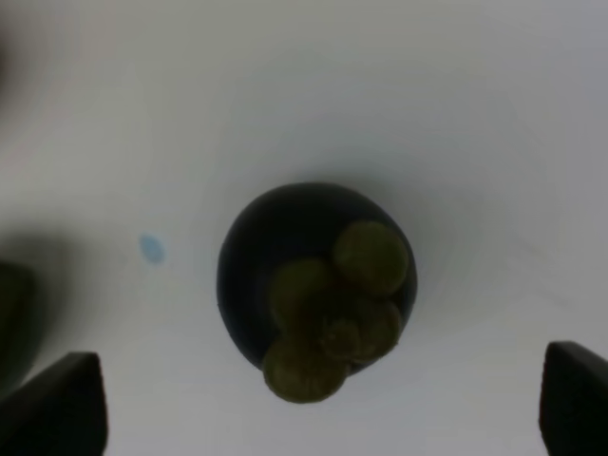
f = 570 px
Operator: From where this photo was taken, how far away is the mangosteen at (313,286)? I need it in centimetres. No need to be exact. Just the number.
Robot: 16
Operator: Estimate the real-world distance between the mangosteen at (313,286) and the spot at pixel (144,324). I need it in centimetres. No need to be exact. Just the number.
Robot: 9
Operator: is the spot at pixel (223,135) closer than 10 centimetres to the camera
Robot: No
